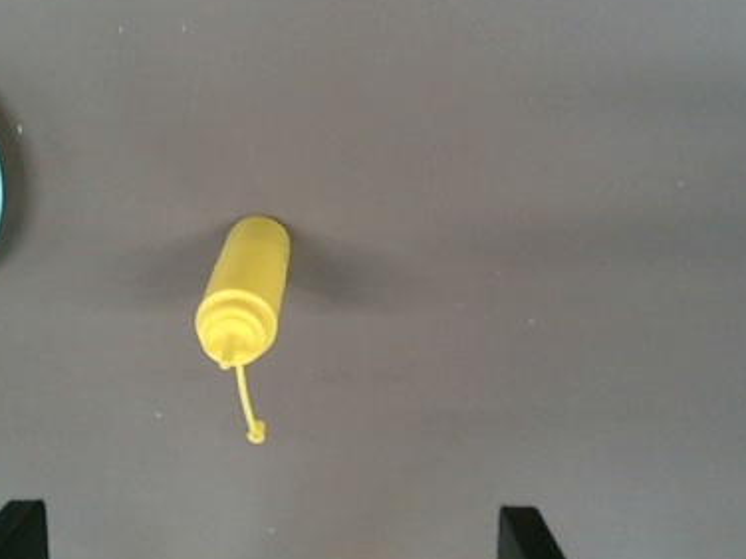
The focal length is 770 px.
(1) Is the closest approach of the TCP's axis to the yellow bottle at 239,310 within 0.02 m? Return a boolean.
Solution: False
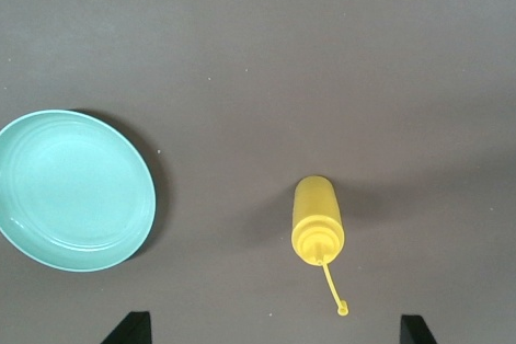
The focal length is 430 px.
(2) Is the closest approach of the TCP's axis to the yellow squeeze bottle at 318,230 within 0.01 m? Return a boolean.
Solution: False
